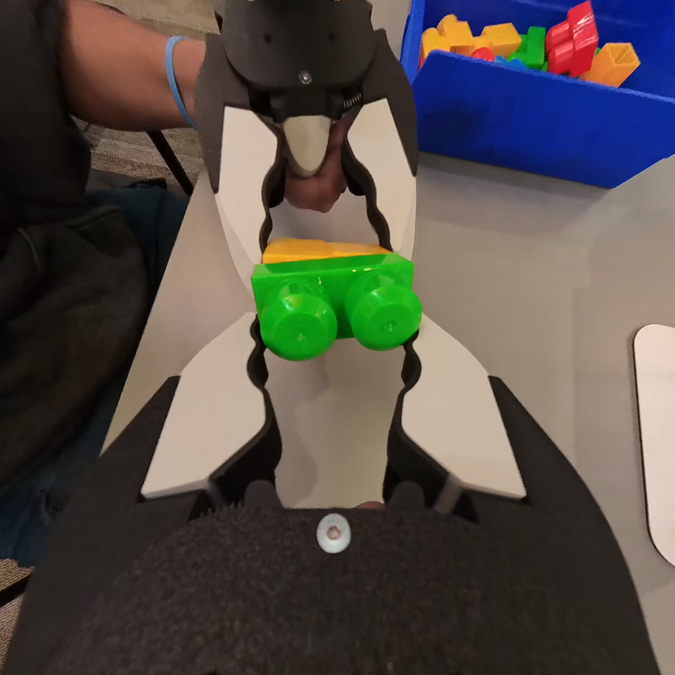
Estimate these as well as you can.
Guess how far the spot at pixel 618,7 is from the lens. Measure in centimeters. 33.0 centimeters.
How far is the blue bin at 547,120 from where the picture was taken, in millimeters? 276 millimeters.
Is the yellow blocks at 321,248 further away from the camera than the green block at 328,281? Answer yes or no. Yes.
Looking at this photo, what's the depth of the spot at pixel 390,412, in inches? 10.4 inches.
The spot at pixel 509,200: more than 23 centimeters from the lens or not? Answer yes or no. Yes.
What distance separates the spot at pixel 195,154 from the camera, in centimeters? 115.9 centimeters.
